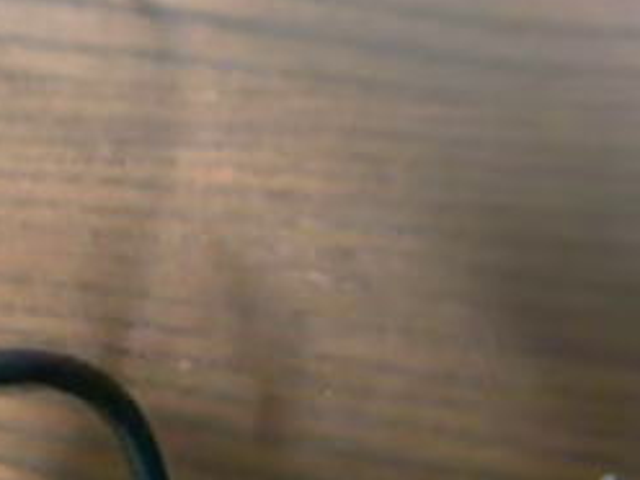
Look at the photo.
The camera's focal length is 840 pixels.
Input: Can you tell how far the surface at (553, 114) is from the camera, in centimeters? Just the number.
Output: 20.0
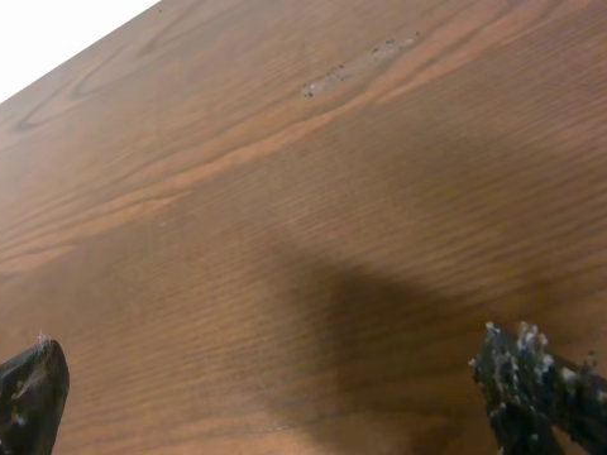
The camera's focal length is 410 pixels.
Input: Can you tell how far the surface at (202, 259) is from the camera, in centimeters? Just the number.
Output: 25.1
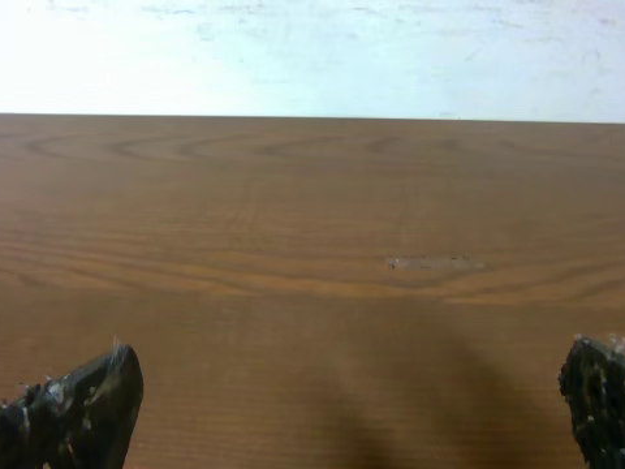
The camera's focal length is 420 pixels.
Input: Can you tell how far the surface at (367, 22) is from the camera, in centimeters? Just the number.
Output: 51.4
